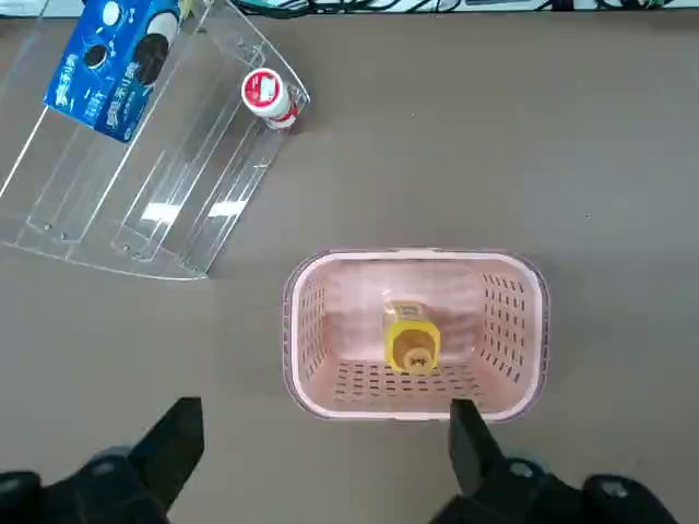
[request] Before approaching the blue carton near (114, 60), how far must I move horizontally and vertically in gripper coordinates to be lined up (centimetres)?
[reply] 21.5 to the left, 21.1 up
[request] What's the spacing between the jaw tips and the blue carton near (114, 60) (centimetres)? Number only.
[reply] 39.6
